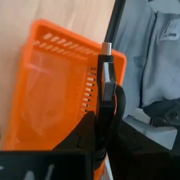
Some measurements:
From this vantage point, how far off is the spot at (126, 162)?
6.5 centimeters

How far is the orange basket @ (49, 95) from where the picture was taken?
20.4 centimeters

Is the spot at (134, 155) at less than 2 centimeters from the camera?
no

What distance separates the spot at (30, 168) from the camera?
3.5 centimeters

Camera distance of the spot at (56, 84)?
20.9 centimeters

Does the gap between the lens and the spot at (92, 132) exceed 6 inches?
no

